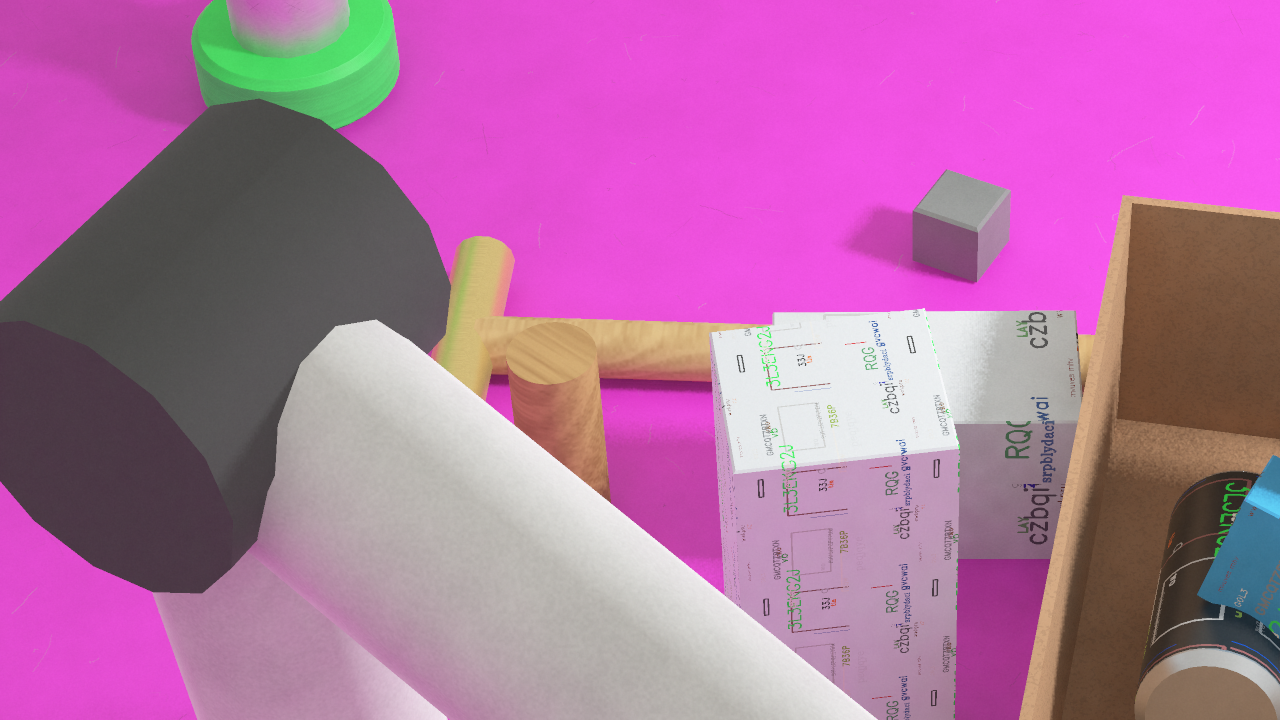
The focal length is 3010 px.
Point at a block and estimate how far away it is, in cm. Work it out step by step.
Location: (961, 225)
Endpoints: (945, 271), (976, 179)
Size in pixels = sqrt((976 - 945)^2 + (271 - 179)^2) = 97 px
Actual size ≈ 4.2 cm
Depth = focal length * actual size / size in pixels = 3010 * 4.2 / 97 = 130.3 cm
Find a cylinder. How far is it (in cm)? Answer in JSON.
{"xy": [560, 398], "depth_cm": 115.9}
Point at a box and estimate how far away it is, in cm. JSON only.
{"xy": [844, 502], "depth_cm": 97.6}
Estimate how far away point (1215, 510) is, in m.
1.106
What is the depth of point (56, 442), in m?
0.488
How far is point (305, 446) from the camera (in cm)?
47.9
